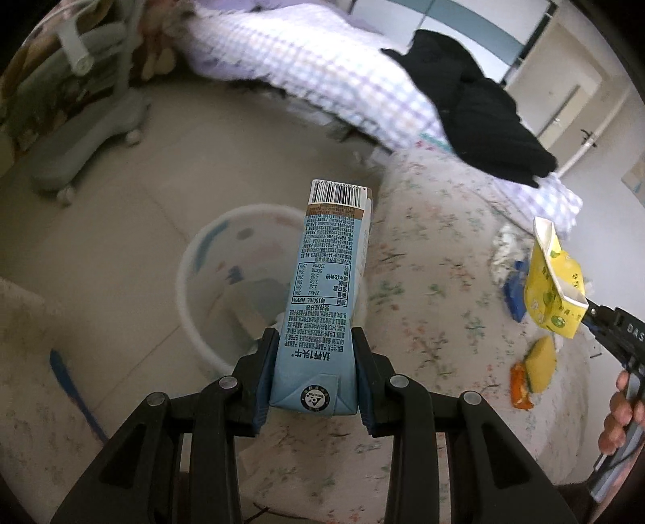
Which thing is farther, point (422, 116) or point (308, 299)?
point (422, 116)

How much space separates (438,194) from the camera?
1.117ft

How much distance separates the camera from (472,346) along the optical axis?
0.753 ft

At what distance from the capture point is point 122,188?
1.697 feet

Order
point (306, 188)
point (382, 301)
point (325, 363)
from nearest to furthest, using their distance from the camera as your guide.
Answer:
point (325, 363)
point (382, 301)
point (306, 188)

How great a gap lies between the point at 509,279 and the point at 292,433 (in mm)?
349

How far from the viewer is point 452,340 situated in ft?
0.743

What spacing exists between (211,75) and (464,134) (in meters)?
0.950

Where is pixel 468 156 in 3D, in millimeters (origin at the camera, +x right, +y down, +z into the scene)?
(301, -228, 380)

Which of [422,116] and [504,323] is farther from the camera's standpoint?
[422,116]

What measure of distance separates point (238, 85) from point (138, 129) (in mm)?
517

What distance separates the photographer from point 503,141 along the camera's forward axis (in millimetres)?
327

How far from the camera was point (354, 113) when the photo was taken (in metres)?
0.512

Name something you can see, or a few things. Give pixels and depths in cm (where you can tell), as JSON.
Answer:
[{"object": "white waste bin", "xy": [193, 290], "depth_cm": 21.4}, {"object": "checked quilt", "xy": [306, 60], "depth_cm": 47.0}, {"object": "cup", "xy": [554, 282]}, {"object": "light blue milk carton", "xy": [326, 290], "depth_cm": 10.4}]

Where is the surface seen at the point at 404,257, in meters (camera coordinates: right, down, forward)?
(0.099, -0.016, 0.264)

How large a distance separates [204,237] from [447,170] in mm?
397

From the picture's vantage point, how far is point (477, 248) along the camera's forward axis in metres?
0.307

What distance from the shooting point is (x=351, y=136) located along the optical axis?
0.896 metres
